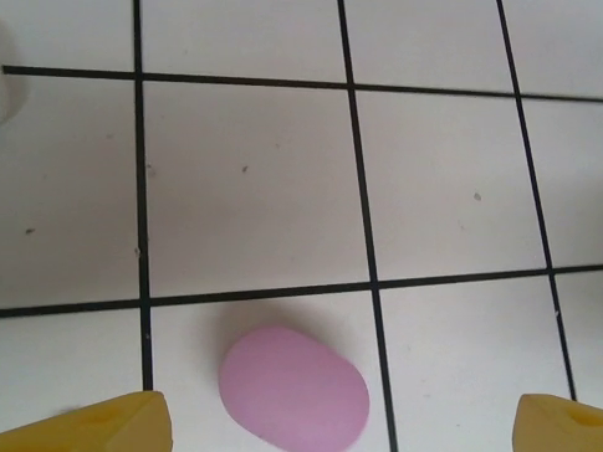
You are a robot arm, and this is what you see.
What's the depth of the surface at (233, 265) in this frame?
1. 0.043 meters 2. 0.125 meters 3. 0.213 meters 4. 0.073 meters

3

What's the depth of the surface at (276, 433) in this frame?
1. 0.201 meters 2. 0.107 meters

1

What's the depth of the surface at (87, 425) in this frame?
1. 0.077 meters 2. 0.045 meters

1

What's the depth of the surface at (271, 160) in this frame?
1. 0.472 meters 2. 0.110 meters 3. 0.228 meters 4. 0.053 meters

3

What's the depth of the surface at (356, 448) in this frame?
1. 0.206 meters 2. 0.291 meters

1

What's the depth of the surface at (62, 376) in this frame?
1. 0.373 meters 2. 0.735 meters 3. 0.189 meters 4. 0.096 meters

3

